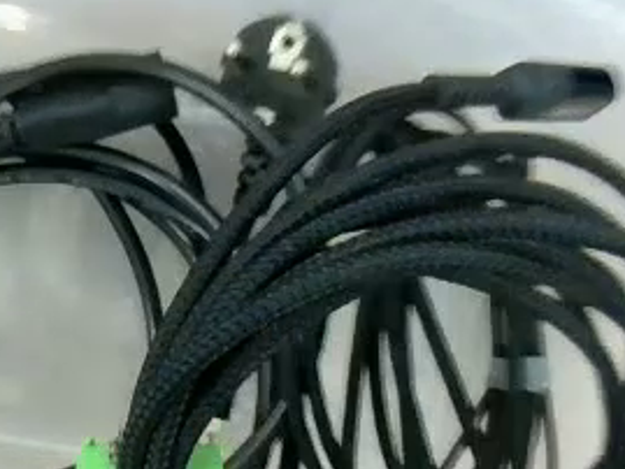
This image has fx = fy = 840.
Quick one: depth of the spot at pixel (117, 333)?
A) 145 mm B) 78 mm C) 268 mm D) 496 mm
C)
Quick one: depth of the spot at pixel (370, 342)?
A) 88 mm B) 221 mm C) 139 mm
B)
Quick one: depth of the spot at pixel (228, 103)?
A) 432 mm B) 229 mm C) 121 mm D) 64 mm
B)
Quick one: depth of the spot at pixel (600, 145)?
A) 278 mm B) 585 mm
A)
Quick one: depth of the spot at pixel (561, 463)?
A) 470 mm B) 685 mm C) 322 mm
C)
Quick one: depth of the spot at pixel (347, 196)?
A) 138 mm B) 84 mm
A)
